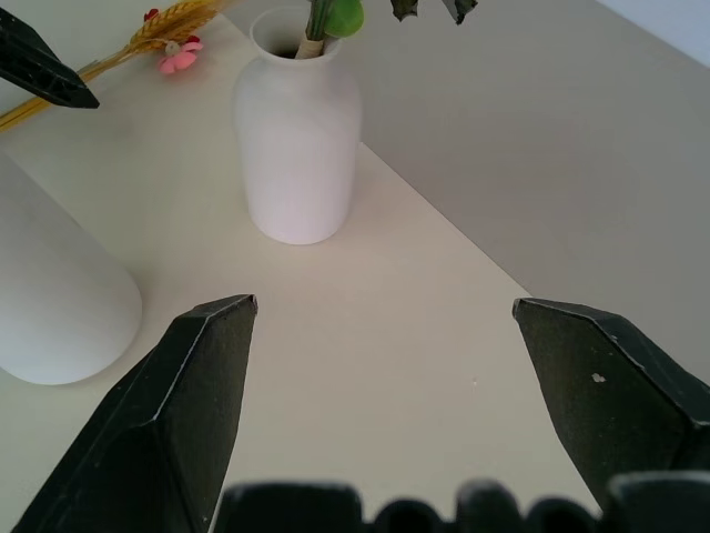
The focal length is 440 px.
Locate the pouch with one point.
I don't see any pouch in this image.

distance camera the green stem
[cm] Round it.
~20cm.

